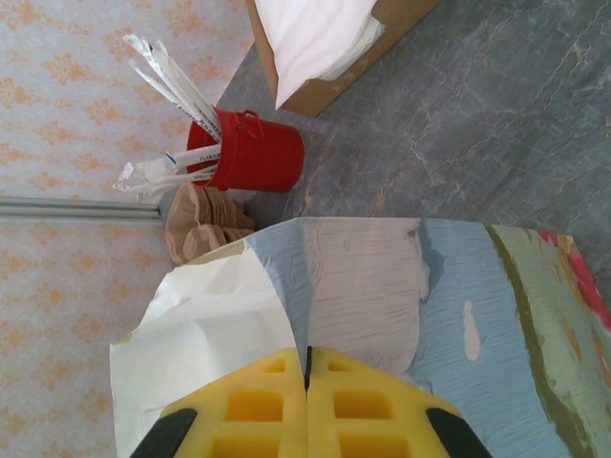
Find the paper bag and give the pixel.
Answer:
[205,333]

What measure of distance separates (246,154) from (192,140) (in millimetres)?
92

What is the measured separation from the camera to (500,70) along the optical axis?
29.3 cm

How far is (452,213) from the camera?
1.061 feet

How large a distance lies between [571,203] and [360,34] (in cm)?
22.6

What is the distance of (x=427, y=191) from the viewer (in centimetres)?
34.2

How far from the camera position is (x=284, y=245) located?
0.10 meters

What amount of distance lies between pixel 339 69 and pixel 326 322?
0.33m

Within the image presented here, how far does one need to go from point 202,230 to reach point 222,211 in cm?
4.8

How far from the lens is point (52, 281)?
2.396 feet

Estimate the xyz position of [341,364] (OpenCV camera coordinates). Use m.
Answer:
(0.007, 0.030, 0.080)

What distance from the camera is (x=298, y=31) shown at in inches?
16.58

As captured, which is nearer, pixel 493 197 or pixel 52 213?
pixel 493 197

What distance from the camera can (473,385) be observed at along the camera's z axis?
0.401 feet

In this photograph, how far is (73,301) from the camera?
28.94 inches

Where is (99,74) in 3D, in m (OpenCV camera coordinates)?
(-0.322, -0.232, 0.568)

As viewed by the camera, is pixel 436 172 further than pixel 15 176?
No

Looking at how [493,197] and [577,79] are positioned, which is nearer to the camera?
[577,79]
